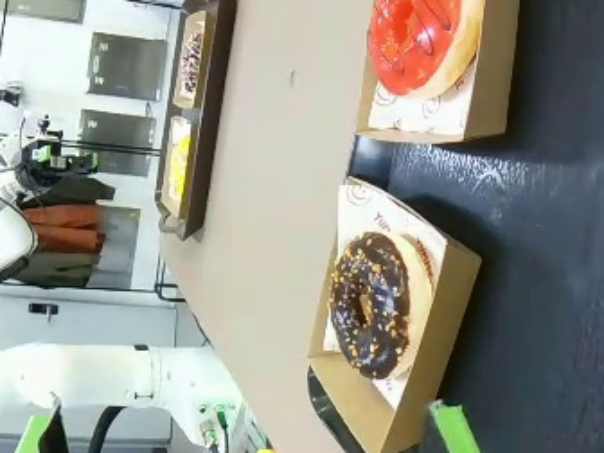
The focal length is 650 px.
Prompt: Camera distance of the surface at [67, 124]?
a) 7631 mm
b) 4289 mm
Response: b

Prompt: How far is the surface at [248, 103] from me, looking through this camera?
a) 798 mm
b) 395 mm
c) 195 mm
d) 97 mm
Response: a

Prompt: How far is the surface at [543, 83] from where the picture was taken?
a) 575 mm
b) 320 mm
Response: b

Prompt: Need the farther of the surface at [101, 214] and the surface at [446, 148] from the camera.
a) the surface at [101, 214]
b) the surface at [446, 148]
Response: a

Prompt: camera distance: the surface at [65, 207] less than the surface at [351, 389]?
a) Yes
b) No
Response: b

